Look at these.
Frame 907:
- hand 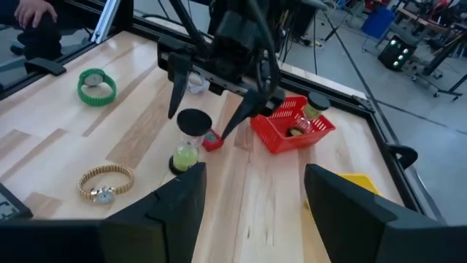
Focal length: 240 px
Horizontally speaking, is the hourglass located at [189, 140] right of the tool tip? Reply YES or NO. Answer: NO.
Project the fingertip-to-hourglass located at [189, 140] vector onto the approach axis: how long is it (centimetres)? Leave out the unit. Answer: 21.1
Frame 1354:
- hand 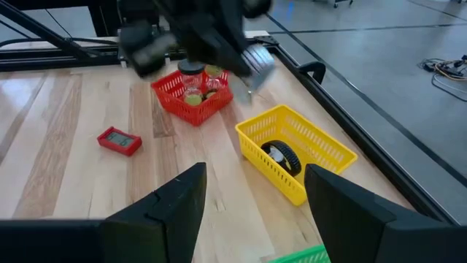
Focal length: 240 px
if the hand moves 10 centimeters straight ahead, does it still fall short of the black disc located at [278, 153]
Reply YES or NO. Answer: YES.
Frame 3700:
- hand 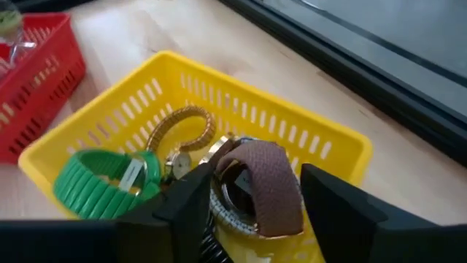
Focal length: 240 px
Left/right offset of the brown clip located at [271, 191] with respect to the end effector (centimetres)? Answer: right by 0.6
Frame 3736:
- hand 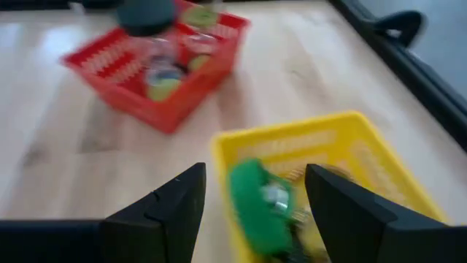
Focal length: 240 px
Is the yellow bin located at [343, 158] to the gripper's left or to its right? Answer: right
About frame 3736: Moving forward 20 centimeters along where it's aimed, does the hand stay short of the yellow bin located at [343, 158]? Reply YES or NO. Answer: NO.
